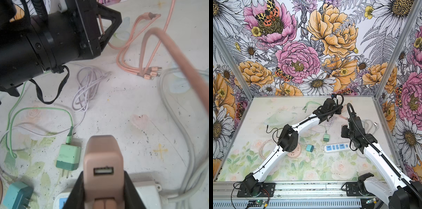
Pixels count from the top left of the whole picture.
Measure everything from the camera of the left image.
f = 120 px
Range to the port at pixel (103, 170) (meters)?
0.072 meters
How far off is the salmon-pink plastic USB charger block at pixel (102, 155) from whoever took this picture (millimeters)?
71 millimeters
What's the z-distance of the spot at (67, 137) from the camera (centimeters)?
25.7 centimeters
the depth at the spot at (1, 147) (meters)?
0.313 meters
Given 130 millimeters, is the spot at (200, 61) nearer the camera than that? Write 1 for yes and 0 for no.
0
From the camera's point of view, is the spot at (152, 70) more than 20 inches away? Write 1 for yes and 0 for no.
0
